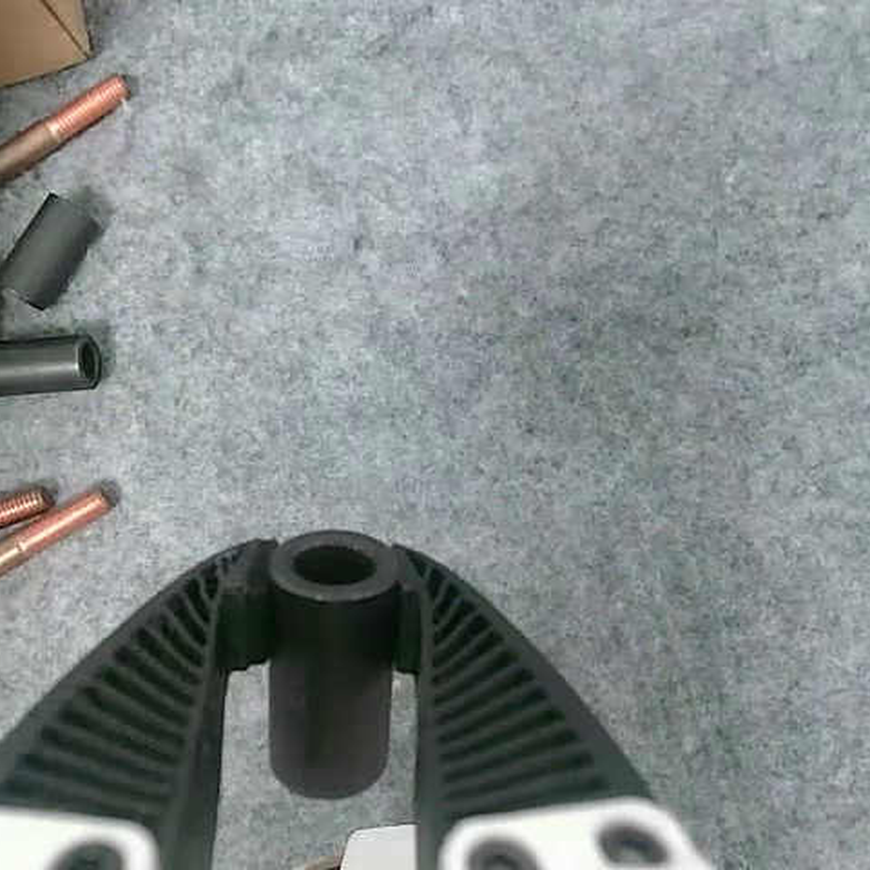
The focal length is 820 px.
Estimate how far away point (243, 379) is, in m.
0.263
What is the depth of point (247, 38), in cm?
27.7
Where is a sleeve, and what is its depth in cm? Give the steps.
Pixel: (328, 689)
Opposite edges: (341, 531), (341, 798)
Size in pixels = 798 - 531 = 267 px
Physical size ≈ 4.2 cm
Depth = focal length · physical size / size in pixels = 820 · 4.2 / 267 = 12.9 cm
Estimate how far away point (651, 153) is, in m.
0.259
